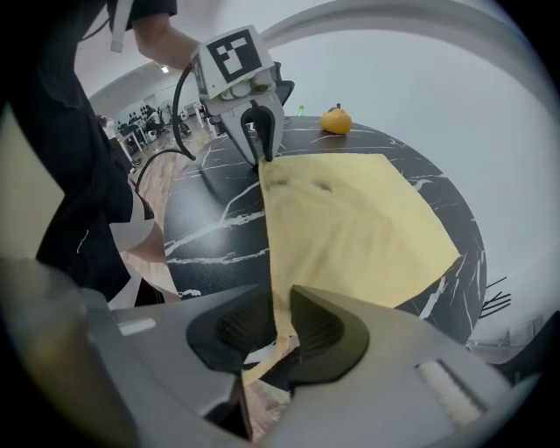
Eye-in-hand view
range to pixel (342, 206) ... 16.4 cm
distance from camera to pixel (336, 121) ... 31.5 cm
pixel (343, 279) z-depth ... 11.0 cm
